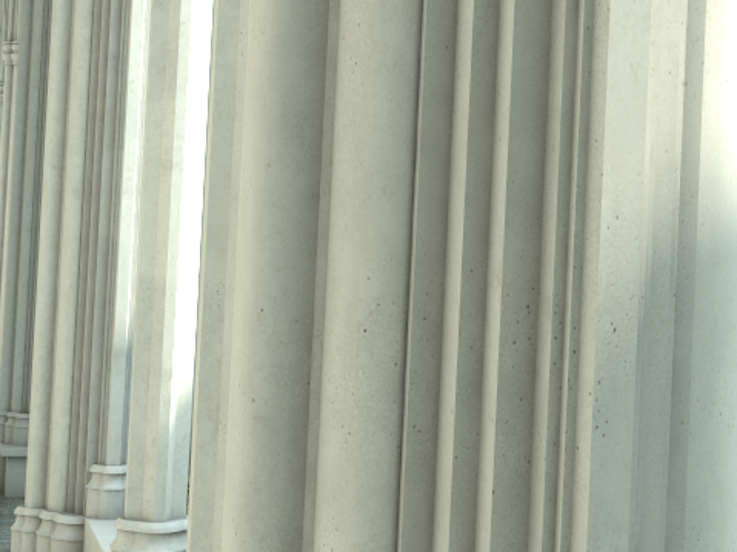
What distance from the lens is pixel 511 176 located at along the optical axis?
4.68ft

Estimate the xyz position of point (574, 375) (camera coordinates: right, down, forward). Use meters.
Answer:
(0.21, 0.10, 1.39)

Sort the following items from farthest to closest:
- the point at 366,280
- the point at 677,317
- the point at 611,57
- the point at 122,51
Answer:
1. the point at 122,51
2. the point at 677,317
3. the point at 366,280
4. the point at 611,57

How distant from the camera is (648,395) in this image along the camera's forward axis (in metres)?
1.47

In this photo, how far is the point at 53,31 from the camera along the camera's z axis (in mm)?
6045

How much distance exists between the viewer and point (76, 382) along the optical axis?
593 cm

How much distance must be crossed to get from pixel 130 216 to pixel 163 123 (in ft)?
4.57

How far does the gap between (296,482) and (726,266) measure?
0.58 meters

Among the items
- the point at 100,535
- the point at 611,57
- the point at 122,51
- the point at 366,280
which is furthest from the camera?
the point at 122,51

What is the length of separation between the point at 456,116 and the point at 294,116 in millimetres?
198

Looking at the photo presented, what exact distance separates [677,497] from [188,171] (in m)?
3.10

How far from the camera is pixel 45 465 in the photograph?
6.01 m

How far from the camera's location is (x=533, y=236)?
1.43m

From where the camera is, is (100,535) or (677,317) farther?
(100,535)

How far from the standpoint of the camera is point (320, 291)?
1.59m

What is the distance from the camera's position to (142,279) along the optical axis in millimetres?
4490

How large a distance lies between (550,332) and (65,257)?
4793 millimetres

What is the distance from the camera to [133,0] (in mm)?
5821

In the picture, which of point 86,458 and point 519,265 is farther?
point 86,458

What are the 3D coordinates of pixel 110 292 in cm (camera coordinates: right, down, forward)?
(-106, 7, 583)

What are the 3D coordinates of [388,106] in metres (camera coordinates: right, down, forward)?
(0.02, -0.19, 1.51)

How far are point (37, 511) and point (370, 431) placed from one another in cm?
476

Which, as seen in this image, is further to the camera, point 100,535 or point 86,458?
point 86,458
